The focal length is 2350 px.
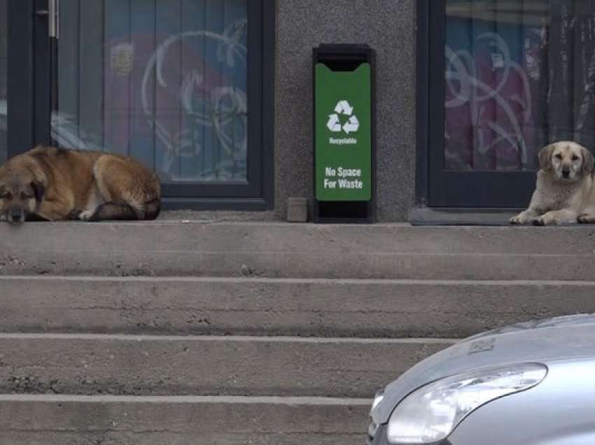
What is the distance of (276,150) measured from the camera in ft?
61.7

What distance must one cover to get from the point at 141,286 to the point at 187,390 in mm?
1080

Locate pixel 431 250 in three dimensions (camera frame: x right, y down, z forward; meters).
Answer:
(0.95, 0.20, 16.55)

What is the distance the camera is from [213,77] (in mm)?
19797

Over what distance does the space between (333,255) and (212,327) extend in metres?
1.21

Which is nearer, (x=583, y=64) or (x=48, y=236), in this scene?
(x=48, y=236)

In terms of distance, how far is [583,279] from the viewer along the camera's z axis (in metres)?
16.4

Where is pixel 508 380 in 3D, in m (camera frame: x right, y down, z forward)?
(0.75, 0.56, 8.39)

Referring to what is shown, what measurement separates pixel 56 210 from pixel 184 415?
3616mm

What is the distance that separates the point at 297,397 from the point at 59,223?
2.70 meters

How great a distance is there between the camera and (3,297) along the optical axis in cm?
1587

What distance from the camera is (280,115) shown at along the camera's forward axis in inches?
737

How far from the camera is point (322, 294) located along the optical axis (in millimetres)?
15859

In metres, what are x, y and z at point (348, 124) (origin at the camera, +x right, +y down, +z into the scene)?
(0.38, -0.74, 17.78)

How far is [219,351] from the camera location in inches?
599

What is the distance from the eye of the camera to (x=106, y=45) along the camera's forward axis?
1981 cm

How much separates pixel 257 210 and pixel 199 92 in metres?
1.26

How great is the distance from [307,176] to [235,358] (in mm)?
3776

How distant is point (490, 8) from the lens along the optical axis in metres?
19.7

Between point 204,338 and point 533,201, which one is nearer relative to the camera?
point 204,338
